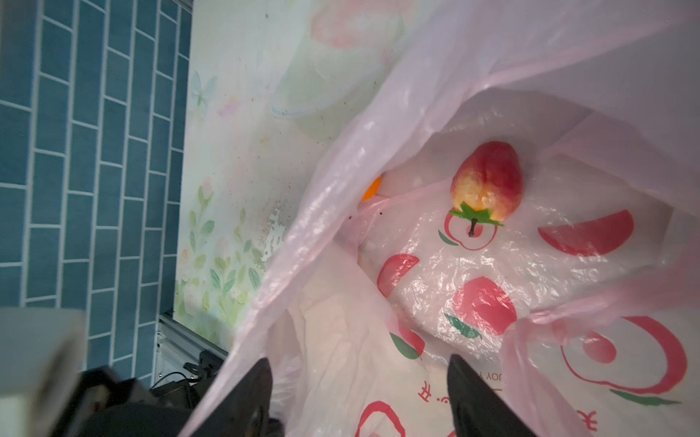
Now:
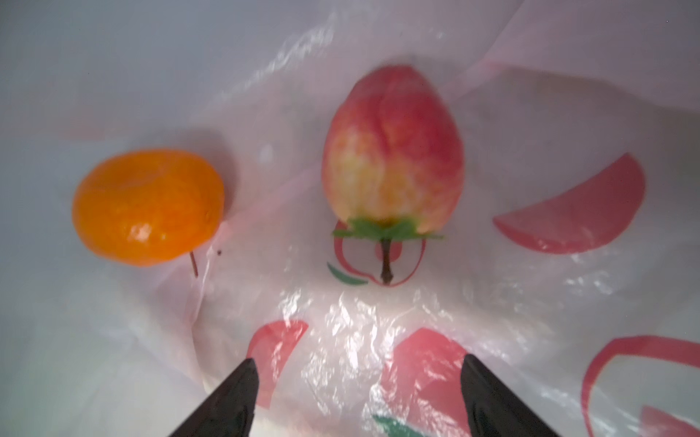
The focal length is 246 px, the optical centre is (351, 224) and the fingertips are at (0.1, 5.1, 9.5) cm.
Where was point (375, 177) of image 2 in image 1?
[477, 190]
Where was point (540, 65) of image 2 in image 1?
[581, 158]
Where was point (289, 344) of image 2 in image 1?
[406, 267]
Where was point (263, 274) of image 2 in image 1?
[401, 229]
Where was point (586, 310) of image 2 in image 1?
[579, 287]
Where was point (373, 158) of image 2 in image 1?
[478, 182]
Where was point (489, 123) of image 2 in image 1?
[544, 178]
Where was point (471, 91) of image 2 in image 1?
[539, 161]
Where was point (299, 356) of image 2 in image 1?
[411, 275]
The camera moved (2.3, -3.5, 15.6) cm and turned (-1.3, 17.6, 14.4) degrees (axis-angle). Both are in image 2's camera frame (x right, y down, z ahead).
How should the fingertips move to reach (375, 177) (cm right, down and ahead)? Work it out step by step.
Same point in image 1: (477, 190)
Lens distortion: small
Corrected for the turn = (477, 190) rotated by (1.3, -17.6, -14.4) degrees = (382, 169)
Shift in y = 169 - 177 = -8 px, too small to triangulate
Estimated depth ~ 8.7 cm
Right of the camera ~ 0.9 cm
Down from the camera ~ -1.5 cm
Offset = (right, down, depth) - fingertips = (0.9, -1.5, 8.7) - (0.1, 5.1, 9.5) = (0.8, -6.6, -0.8) cm
Would closing now pinch that exact spot? no
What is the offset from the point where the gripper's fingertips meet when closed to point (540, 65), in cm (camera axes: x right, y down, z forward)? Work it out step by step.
Same point in image 1: (581, 158)
Lens distortion: small
Corrected for the turn = (581, 158) rotated by (1.3, -17.6, -14.4) degrees = (451, 128)
Shift in x = 451 - 540 = -89 px
Pixels from centre = 451 - 351 = 100 px
Depth = (focal length * move right - pixels from centre * move ahead) / shift = (246 * 2.3 - 100 * 15.6) / (-89) = (565.8 - 1560) / (-89) = -994.2 / (-89) = 11.2 cm
Right of the camera ~ 8.6 cm
Down from the camera ~ -6.8 cm
Offset = (right, down, depth) - fingertips = (8.6, -6.8, 11.2) - (0.1, 5.1, 9.5) = (8.5, -11.9, 1.7) cm
Would closing now pinch that exact spot? no
